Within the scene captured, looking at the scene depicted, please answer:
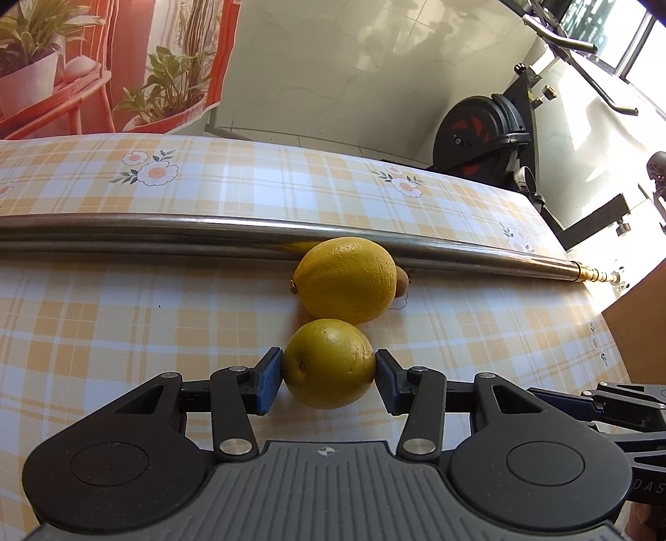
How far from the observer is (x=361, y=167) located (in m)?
0.341

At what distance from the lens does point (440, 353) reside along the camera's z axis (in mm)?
216

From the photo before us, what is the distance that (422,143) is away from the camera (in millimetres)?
1394

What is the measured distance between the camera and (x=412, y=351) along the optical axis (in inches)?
8.28

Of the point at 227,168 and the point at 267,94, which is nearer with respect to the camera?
the point at 227,168

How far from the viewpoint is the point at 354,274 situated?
17.2 centimetres

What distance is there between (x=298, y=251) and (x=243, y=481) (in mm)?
171

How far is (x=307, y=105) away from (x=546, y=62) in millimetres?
964

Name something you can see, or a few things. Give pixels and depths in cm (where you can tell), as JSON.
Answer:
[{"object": "exercise bike", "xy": [483, 133], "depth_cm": 97.1}, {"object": "steel pipe", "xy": [166, 232], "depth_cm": 17.7}, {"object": "larger yellow lemon", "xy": [345, 280], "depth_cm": 17.1}, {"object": "brown box", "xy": [641, 328]}, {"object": "brown kiwi", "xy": [402, 281]}, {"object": "yellow-green lemon", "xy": [328, 363], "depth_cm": 13.1}]

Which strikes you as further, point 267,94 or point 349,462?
point 267,94

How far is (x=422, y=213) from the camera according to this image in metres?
0.318

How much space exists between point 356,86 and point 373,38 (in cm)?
23.1

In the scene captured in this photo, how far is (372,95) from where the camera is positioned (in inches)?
45.53

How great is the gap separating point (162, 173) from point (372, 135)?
128.4 centimetres

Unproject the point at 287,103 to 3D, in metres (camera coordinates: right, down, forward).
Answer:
(-0.162, -0.723, 1.116)

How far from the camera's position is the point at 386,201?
12.24 inches

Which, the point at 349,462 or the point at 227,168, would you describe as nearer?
the point at 349,462

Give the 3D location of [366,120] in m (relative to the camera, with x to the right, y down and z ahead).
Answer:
(0.176, -0.720, 1.253)
